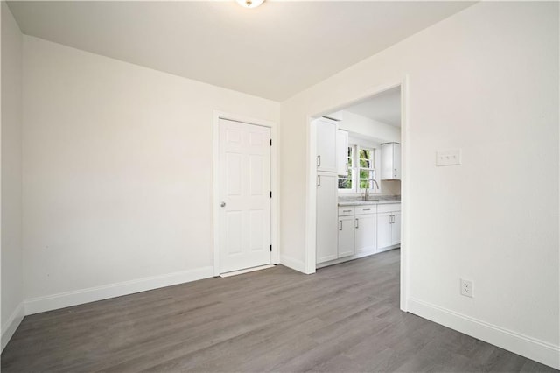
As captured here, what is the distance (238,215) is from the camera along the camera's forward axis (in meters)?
3.55

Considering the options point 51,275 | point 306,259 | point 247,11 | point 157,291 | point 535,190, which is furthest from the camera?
point 306,259

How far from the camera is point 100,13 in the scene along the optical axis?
199 centimetres

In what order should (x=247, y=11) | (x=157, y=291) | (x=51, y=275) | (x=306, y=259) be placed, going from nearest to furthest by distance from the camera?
(x=247, y=11)
(x=51, y=275)
(x=157, y=291)
(x=306, y=259)

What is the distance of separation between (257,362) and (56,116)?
2.81 m

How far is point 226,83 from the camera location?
329 cm

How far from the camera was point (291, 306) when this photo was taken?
2428 mm

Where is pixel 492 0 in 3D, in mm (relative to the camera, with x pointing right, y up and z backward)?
(1531, 1341, -1808)

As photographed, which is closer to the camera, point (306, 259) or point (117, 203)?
point (117, 203)

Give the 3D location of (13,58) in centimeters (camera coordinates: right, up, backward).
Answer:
(-219, 105, -206)

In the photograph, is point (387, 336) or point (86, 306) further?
point (86, 306)

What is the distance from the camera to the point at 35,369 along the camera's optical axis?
5.15 feet

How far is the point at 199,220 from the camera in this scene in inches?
126

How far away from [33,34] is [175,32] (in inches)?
50.9

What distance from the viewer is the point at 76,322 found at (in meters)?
2.13

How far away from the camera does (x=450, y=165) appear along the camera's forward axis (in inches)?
80.2

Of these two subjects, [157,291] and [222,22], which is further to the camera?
[157,291]

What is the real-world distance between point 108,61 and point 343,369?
3.48 m

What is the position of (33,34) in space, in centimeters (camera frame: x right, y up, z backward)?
(-223, 137, -227)

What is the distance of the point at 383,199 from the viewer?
5.50m

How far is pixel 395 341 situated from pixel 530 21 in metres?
2.39

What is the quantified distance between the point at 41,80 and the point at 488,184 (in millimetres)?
3917

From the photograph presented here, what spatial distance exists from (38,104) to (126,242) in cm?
153
